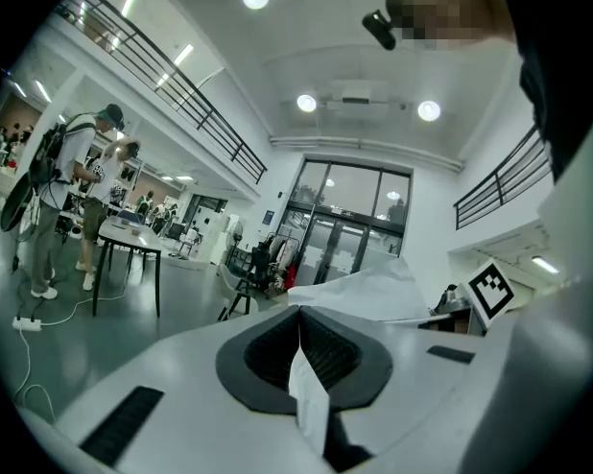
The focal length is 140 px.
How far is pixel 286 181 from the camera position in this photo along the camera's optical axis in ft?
14.65

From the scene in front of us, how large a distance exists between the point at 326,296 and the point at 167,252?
482.7 centimetres

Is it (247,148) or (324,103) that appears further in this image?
(247,148)

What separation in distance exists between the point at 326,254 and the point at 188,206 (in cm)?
642.1

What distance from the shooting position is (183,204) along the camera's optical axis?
566.8 centimetres

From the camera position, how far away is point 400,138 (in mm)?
3229

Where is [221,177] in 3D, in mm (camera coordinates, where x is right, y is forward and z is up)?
(-2012, 3468, 1581)

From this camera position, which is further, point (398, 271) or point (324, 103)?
point (324, 103)

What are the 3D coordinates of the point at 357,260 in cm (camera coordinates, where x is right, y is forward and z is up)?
(157.0, 355.4, -60.8)

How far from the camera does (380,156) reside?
3.64 metres

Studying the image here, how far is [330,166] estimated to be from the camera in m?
4.49

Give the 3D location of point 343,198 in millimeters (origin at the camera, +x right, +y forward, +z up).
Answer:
(1372, 4091, 1149)

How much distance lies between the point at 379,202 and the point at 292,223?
8.630 feet

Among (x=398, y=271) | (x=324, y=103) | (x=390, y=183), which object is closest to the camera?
(x=398, y=271)

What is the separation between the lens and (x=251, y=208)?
4620mm

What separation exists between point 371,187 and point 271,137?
387.7 centimetres

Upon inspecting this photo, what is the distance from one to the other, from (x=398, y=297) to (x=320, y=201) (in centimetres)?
430.6

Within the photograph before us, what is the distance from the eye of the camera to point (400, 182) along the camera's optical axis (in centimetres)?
364.3

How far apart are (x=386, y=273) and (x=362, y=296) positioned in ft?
0.17

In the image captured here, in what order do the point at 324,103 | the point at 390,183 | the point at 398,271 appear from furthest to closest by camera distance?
1. the point at 390,183
2. the point at 324,103
3. the point at 398,271

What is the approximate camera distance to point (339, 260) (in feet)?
12.16

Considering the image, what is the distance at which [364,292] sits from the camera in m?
0.20

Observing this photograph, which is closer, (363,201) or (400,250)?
(400,250)
